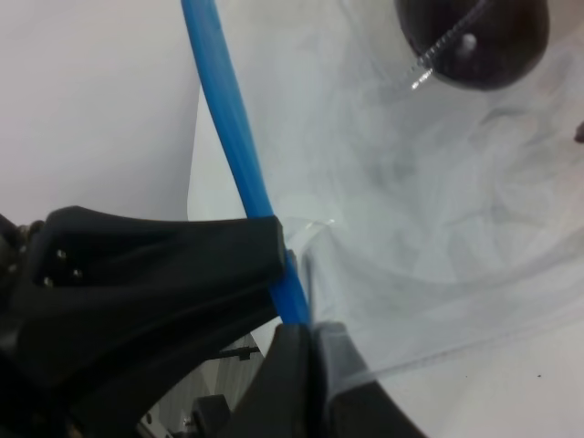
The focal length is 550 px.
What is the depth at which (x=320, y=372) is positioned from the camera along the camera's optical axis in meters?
0.099

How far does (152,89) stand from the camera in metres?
0.735

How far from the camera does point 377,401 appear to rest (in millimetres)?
87

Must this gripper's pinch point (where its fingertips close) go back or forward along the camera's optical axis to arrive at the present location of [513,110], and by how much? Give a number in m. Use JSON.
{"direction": "forward", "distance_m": 0.135}

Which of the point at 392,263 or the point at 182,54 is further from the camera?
the point at 182,54

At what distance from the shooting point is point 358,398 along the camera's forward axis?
0.088 metres

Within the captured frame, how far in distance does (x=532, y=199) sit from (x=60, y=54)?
588mm

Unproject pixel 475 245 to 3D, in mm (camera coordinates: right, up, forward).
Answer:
(90, -13, 278)

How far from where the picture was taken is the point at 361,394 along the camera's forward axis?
89mm

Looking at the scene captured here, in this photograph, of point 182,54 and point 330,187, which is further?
point 182,54

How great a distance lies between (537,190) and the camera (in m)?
0.247

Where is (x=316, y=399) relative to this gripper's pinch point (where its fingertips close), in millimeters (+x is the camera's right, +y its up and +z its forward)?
(2, -3, -18)

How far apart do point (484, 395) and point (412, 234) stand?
3.68 inches

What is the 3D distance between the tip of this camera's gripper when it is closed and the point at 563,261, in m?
0.161

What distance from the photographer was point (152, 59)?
2.297 ft

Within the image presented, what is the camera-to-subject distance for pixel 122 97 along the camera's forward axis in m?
0.730

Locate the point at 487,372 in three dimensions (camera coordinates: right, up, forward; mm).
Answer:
(93, -74, 271)

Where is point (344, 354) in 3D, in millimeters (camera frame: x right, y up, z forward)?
(9, -24, 101)

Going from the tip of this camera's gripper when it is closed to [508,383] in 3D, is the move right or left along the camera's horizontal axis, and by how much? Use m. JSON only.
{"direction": "right", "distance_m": 0.097}

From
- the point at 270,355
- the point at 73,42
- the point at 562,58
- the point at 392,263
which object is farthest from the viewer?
the point at 73,42

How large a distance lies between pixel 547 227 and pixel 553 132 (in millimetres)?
41

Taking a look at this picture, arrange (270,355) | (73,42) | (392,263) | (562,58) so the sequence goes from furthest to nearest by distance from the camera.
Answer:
(73,42), (392,263), (562,58), (270,355)

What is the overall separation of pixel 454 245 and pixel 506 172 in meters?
0.049

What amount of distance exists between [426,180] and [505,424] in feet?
0.425

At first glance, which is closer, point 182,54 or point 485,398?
point 485,398

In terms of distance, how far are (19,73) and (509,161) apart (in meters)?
0.601

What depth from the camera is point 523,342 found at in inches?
9.94
